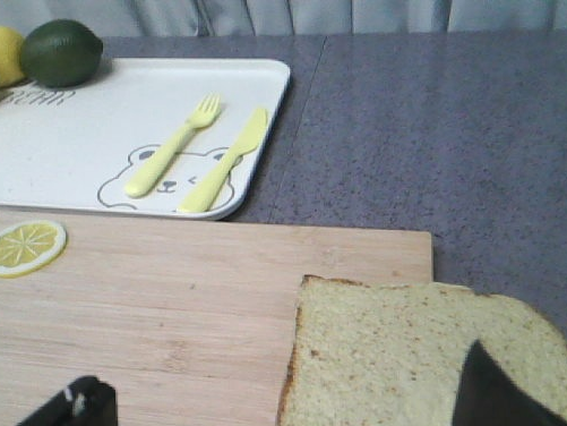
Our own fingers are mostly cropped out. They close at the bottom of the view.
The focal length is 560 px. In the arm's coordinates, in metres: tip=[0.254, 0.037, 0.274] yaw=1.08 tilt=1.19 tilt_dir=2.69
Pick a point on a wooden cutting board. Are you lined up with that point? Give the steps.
Wooden cutting board: at (175, 311)
Where the gripper would land if it went straight down: below the image
Gap right in the image ≈ -0.081 m
Gap up in the image ≈ 0.166 m
Image right, in the arm's axes = (cos(yaw), sin(yaw)) = (cos(1.08), sin(1.08)) = (0.471, 0.882)
Image up, in the arm's axes = (-sin(yaw), cos(yaw)) = (-0.882, 0.471)
Move = gap right × image right + gap up × image up = -0.081 × (0.471, 0.882) + 0.166 × (-0.882, 0.471) = (-0.185, 0.007) m
Goal = tip + move = (0.254, 0.037) + (-0.185, 0.007) = (0.069, 0.044) m
Length of the move = √((-0.185)² + 0.007²) = 0.185 m
Lined up (within 0.02 m)? 0.185 ≥ 0.02, so no
